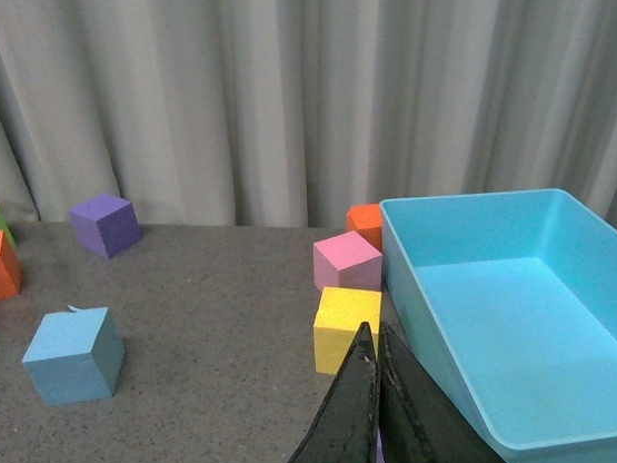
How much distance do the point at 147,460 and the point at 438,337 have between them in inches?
9.95

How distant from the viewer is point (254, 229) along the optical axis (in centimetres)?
65.7

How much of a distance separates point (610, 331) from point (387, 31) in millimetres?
423

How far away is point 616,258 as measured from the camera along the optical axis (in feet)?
1.44

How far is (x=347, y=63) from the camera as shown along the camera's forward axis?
573 millimetres

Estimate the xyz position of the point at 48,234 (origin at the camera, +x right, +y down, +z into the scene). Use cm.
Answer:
(-38.4, 0.4, 66.5)

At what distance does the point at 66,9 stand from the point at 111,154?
0.623 ft

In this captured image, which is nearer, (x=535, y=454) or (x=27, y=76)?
(x=535, y=454)

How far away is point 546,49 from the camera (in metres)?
0.55

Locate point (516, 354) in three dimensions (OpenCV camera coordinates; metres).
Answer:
(0.209, 0.123, 0.433)

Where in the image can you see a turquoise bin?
(526, 318)

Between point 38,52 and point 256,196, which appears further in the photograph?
point 256,196

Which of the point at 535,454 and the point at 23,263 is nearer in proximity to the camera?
the point at 535,454

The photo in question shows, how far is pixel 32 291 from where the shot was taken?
1.811 feet

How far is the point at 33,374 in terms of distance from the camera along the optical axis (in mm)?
380

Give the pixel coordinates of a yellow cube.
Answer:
(346, 329)

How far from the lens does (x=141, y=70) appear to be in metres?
0.56

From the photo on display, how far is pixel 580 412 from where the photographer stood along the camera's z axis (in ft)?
1.23

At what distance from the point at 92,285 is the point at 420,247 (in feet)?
1.35
